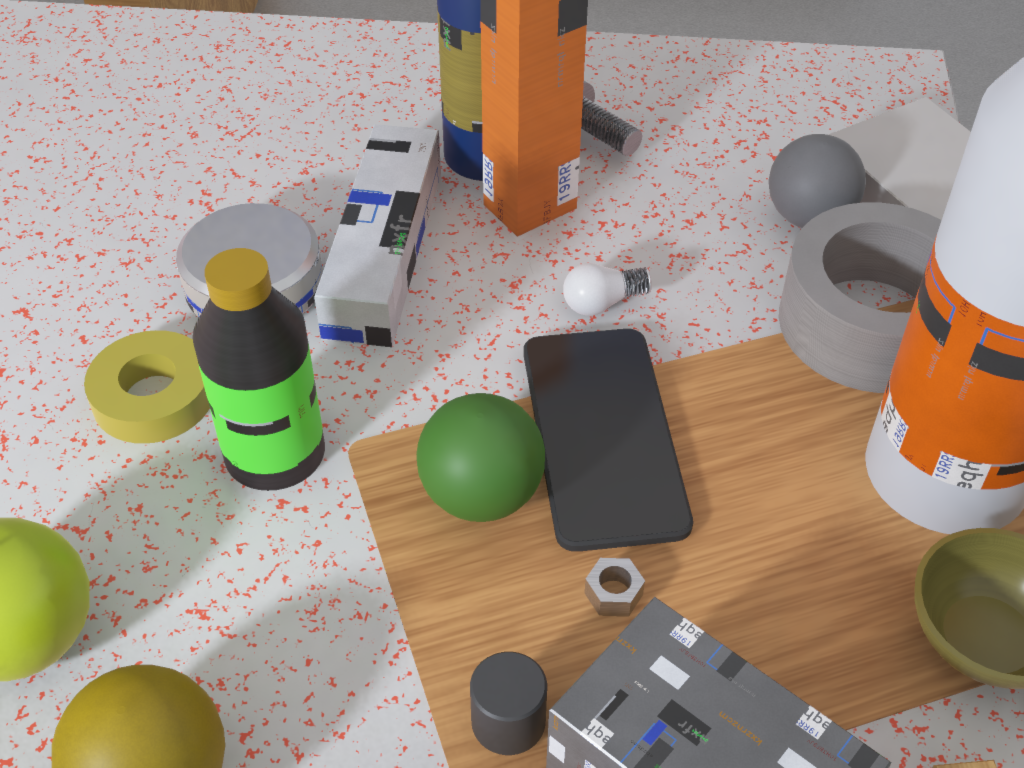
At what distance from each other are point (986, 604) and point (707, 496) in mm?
149

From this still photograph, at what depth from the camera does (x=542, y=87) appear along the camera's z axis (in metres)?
0.764

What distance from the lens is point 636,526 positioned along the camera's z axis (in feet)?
2.225

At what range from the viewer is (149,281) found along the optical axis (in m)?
0.812

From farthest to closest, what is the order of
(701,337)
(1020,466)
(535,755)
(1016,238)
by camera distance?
(701,337) → (1020,466) → (535,755) → (1016,238)

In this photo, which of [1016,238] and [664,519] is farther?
[664,519]

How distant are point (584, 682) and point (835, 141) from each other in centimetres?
41.3

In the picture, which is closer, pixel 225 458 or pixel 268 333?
pixel 268 333

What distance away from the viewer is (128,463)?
2.351ft

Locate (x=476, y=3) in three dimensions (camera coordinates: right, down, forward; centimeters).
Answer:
(-2.1, -22.6, 77.6)

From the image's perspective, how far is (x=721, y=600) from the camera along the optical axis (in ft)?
2.160

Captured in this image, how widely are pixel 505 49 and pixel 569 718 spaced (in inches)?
15.26

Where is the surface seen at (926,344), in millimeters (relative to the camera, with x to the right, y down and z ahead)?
(197, -19, 620)

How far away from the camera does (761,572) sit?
669 millimetres

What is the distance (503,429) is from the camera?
0.649 meters

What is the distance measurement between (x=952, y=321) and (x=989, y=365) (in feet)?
0.085

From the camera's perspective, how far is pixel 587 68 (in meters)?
0.962
